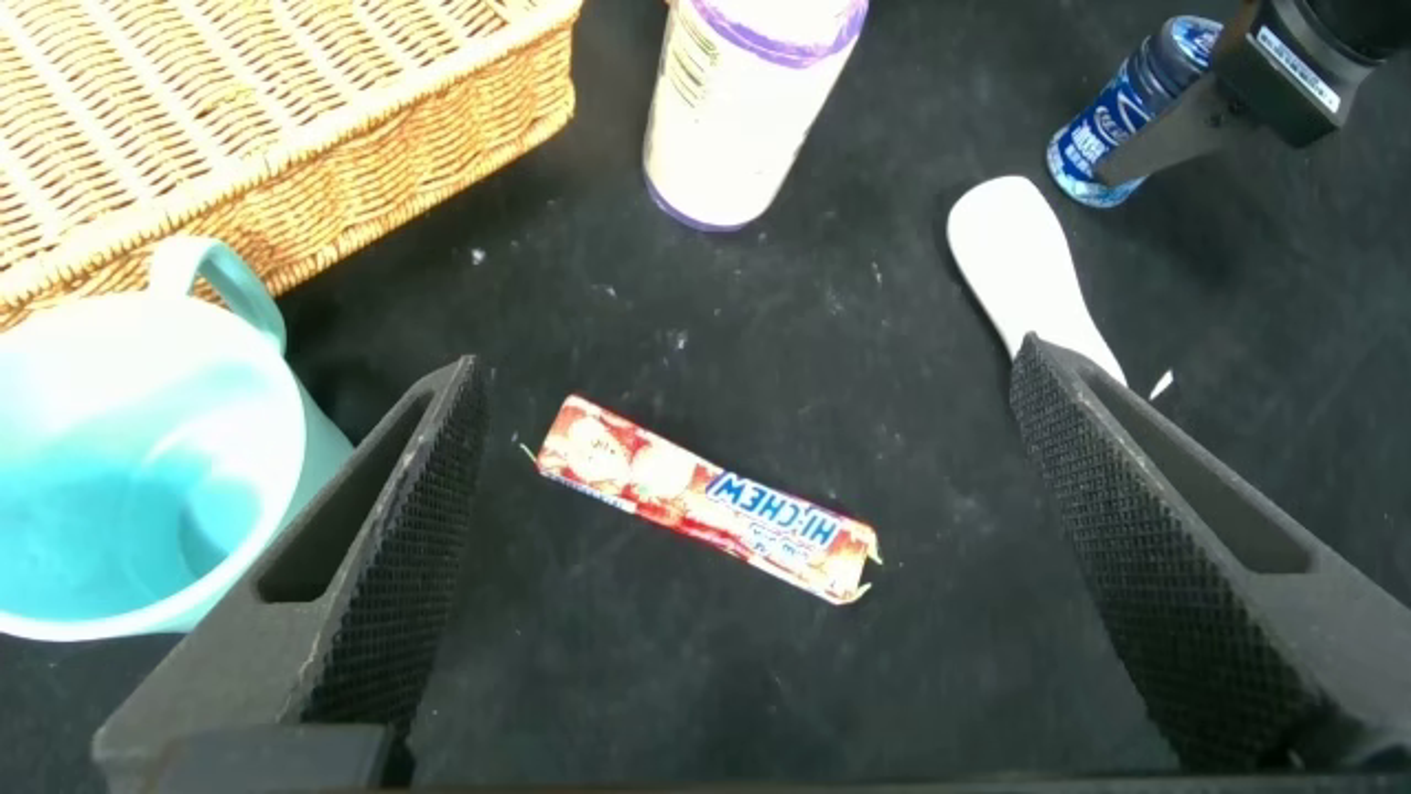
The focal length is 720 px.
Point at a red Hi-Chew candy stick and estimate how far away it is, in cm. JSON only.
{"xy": [609, 459], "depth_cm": 25.8}
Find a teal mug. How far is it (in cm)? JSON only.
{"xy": [173, 448], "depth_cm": 23.1}
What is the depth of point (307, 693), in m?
0.061
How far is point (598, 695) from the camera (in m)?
0.244
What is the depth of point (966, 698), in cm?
26.6
